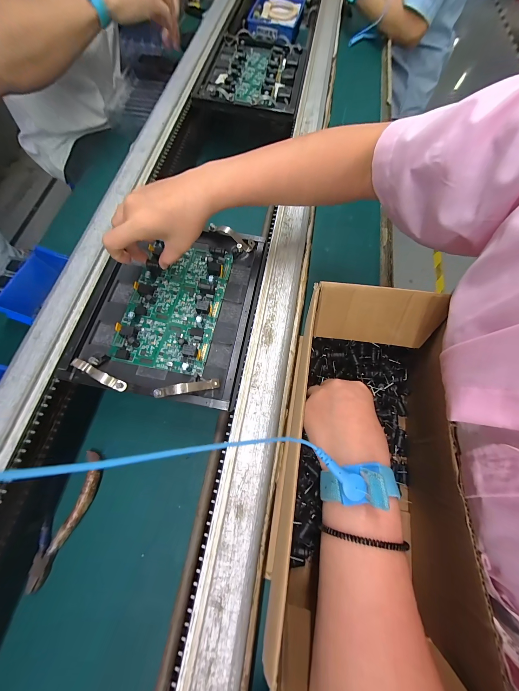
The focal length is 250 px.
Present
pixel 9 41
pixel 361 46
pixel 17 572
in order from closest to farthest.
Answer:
pixel 17 572 → pixel 9 41 → pixel 361 46

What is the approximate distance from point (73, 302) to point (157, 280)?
104 millimetres

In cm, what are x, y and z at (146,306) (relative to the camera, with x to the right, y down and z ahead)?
(-15.0, -5.2, 32.6)

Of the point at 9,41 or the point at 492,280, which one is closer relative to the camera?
the point at 492,280

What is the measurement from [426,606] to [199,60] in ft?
3.045

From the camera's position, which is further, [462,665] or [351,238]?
[351,238]

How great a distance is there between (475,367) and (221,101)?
1.981 feet

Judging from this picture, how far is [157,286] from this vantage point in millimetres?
339

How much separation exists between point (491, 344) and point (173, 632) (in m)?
0.410

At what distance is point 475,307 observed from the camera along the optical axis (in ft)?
0.581

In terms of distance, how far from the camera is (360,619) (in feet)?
0.447

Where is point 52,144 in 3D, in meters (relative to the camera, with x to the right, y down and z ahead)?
(-0.507, -0.493, 0.604)

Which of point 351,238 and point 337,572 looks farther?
point 351,238

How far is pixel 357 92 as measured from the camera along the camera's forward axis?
0.704 meters

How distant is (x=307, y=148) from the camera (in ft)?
0.859

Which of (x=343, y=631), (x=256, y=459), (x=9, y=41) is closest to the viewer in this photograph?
(x=343, y=631)

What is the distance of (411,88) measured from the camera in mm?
801

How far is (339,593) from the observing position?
0.149 m

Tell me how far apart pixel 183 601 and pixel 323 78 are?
875 millimetres

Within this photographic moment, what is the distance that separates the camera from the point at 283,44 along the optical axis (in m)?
0.527

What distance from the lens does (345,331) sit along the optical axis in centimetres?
28.0

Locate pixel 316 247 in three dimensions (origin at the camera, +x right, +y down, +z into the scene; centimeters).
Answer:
(10.2, -17.7, 44.3)

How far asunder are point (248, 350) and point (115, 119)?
67.7 cm
